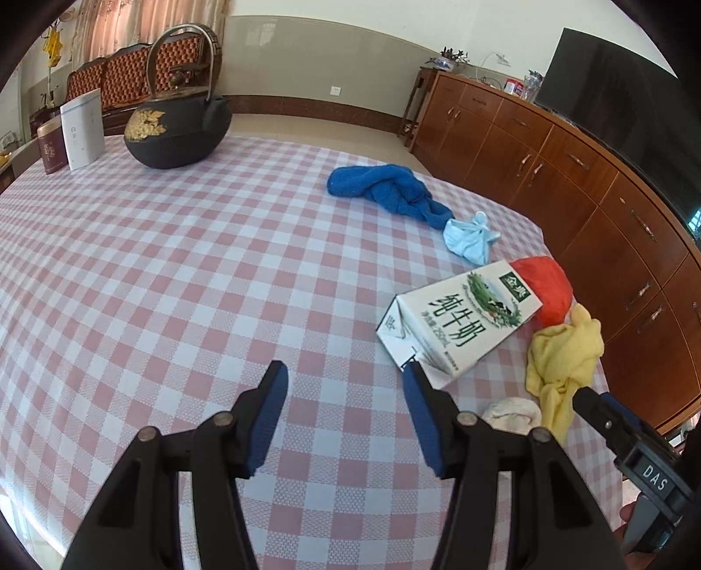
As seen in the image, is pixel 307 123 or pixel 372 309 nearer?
pixel 372 309

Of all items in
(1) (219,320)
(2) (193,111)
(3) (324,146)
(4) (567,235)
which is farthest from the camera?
(3) (324,146)

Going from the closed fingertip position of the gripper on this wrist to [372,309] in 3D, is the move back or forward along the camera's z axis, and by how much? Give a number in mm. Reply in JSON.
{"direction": "forward", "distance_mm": 51}

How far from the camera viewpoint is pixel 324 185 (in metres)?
0.280

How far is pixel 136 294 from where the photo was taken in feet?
0.475

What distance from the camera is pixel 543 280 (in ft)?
0.579

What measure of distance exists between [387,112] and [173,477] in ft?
8.896

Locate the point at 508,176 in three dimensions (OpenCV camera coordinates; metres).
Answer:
(0.789, -0.580, 0.993)

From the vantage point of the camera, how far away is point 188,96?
0.647 ft

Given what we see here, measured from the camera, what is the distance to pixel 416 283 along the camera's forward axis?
0.208m

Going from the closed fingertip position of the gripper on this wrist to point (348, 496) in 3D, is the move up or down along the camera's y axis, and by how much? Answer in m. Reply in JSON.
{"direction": "down", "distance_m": 0.061}

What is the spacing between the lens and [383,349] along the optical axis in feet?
0.533

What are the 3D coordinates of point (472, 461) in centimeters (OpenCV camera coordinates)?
(3.6, 4.5, 5.7)

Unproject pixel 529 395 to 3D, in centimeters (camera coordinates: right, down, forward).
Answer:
(14.4, 7.4, 15.9)

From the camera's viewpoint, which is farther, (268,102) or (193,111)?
(268,102)

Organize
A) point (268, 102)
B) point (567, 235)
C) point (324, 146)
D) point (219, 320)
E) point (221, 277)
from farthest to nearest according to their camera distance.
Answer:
1. point (268, 102)
2. point (324, 146)
3. point (567, 235)
4. point (221, 277)
5. point (219, 320)

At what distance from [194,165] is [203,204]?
0.101m

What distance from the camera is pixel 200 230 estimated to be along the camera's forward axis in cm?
19.6

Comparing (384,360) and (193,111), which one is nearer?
(384,360)

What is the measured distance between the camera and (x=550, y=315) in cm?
16.8

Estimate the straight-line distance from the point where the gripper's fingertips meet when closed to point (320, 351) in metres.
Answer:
0.026

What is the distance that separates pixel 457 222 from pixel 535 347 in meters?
0.142

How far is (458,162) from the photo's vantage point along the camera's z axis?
134.5cm

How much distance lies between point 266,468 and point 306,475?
0.064 ft

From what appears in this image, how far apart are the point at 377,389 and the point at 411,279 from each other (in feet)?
0.326

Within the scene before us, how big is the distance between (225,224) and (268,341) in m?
0.119

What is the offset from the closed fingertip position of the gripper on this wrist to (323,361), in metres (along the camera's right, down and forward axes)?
(-0.010, 0.001, 0.019)
